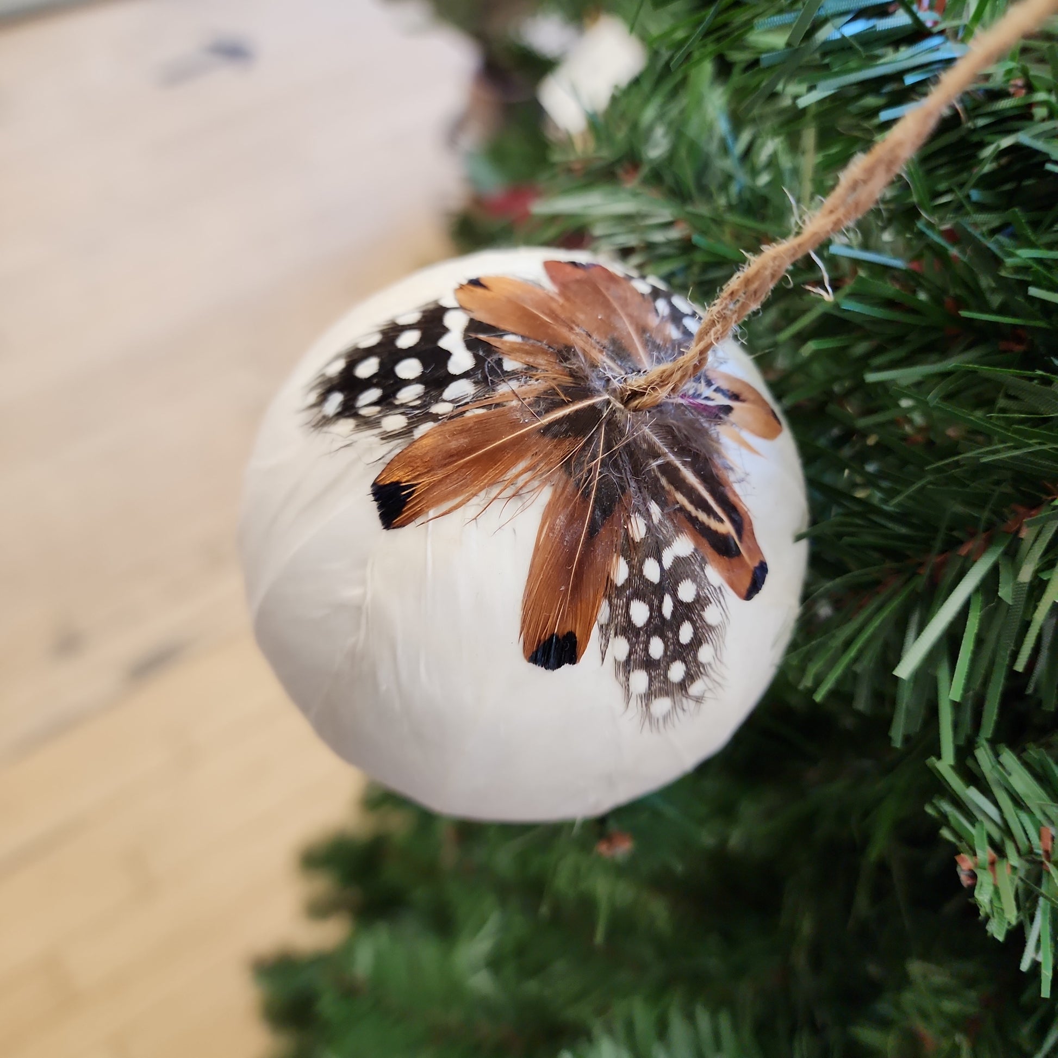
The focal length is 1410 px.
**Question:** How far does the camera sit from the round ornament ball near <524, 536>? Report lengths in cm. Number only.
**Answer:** 19.1

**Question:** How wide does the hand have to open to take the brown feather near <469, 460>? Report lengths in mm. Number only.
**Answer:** 11

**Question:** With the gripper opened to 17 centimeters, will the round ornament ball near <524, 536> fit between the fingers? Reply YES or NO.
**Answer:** YES.

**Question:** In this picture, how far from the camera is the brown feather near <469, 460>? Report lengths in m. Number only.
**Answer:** 0.192

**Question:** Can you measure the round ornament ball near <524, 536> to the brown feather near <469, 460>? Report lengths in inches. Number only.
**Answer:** 0.5

